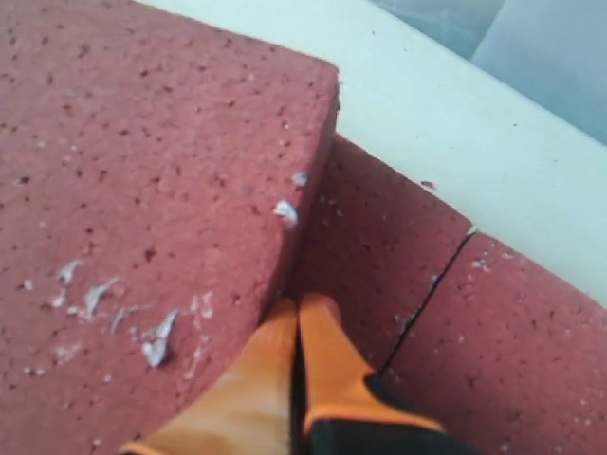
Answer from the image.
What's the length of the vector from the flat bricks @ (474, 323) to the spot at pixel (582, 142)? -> 4.4 inches
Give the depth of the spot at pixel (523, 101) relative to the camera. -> 8.3 inches
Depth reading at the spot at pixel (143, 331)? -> 4.0 inches
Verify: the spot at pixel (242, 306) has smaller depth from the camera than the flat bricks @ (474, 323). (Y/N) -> Y
